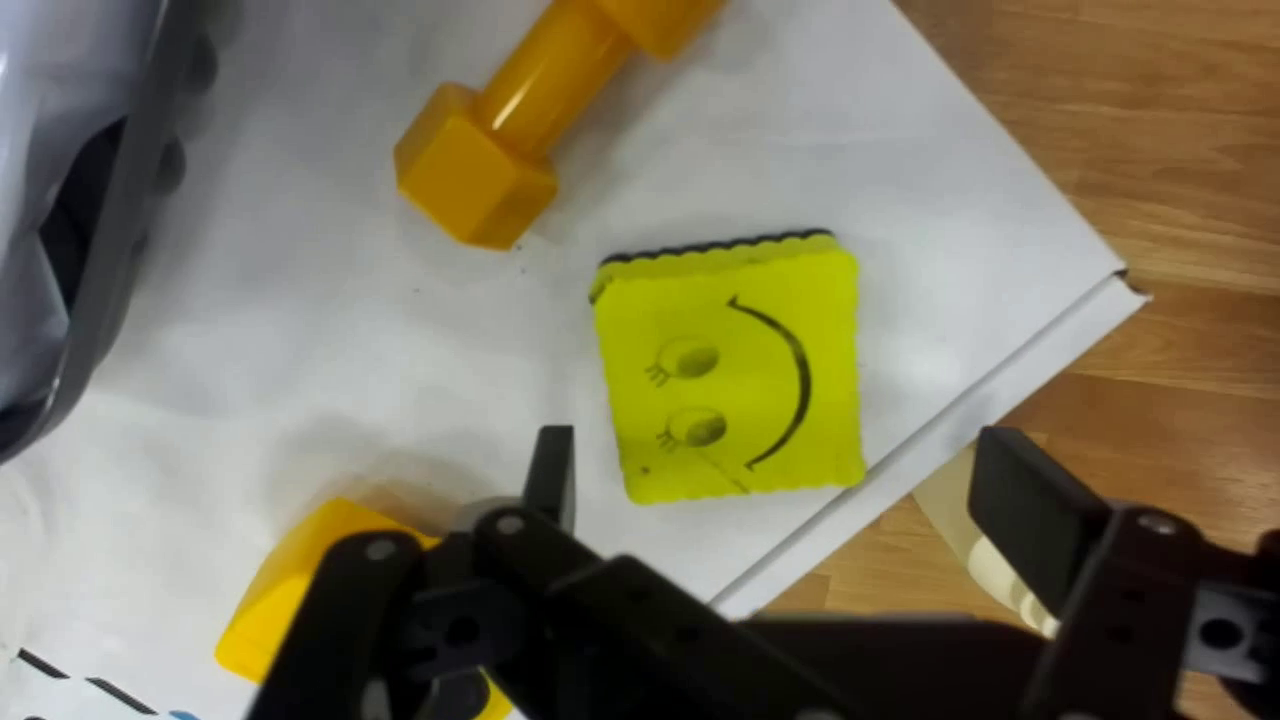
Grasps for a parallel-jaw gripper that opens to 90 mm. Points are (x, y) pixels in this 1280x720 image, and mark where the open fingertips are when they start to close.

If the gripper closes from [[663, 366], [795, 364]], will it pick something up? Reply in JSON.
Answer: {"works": false, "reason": "too_narrow"}

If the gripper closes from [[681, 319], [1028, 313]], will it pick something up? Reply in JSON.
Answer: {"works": false, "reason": "finger_hits_object"}

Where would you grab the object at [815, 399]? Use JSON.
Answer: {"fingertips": [[565, 375], [896, 335]]}

